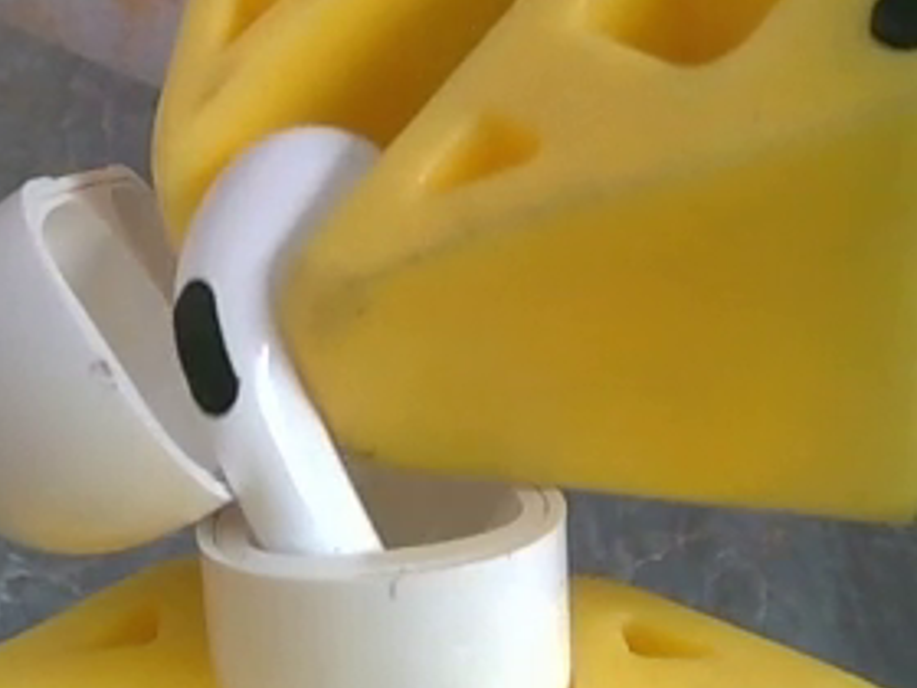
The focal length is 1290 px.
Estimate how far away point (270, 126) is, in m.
0.082
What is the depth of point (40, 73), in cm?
73.8
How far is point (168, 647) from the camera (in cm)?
7.5
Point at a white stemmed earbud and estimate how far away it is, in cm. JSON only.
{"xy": [280, 365], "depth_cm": 7.1}
